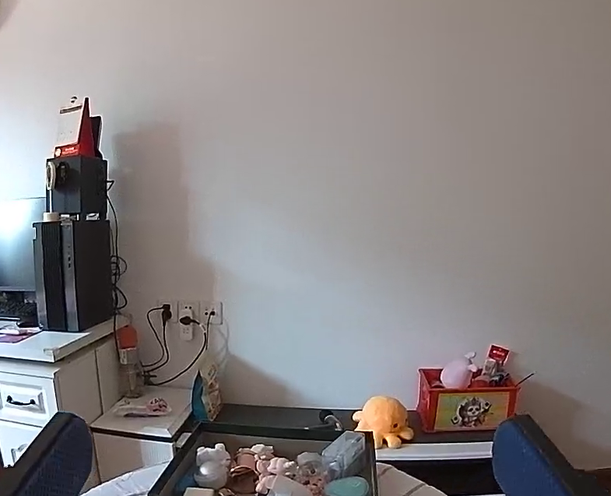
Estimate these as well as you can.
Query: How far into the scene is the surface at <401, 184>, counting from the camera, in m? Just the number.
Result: 1.68
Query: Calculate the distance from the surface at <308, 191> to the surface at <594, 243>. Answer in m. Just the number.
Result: 1.12
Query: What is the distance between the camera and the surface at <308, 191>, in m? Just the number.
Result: 1.70
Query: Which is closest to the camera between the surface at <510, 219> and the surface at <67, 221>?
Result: surface at <67, 221>
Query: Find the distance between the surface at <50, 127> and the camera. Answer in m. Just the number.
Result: 1.76
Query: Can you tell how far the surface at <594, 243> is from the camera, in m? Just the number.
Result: 1.63
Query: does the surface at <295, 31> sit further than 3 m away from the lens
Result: No.
